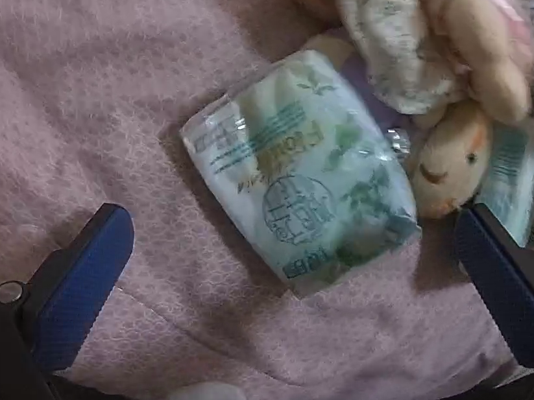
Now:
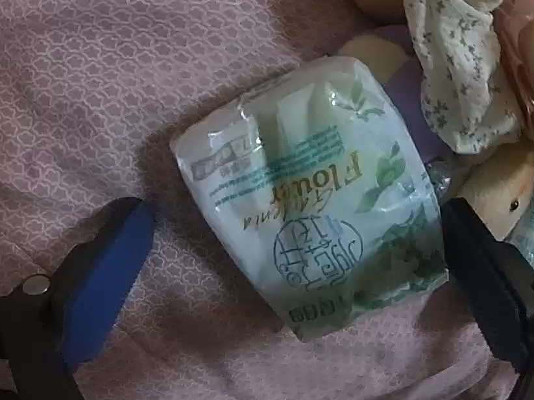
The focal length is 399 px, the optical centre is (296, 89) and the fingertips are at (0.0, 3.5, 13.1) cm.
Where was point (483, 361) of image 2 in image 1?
[491, 324]
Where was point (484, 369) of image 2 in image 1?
[493, 332]
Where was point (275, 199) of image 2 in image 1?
[260, 165]
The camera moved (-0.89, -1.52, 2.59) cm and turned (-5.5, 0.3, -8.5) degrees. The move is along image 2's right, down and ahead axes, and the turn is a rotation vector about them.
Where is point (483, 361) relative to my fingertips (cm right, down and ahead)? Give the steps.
Same point in image 1: (491, 324)
Lens distortion: too large to triangulate
Depth by eye ≈ 14.2 cm
Right of the camera ≈ 8.9 cm
Down from the camera ≈ 13.0 cm
Offset = (right, down, depth) − fingertips = (8.9, 13.0, 14.2) − (0.0, 3.5, 13.1) = (8.9, 9.5, 1.1) cm
Between the fingers? no
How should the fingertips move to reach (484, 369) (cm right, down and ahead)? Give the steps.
Same point in image 1: (493, 332)
Lens distortion: too large to triangulate
Depth by eye ≈ 14.4 cm
Right of the camera ≈ 9.2 cm
Down from the camera ≈ 13.8 cm
Offset = (right, down, depth) − fingertips = (9.2, 13.8, 14.4) − (0.0, 3.5, 13.1) = (9.2, 10.3, 1.3) cm
Between the fingers? no
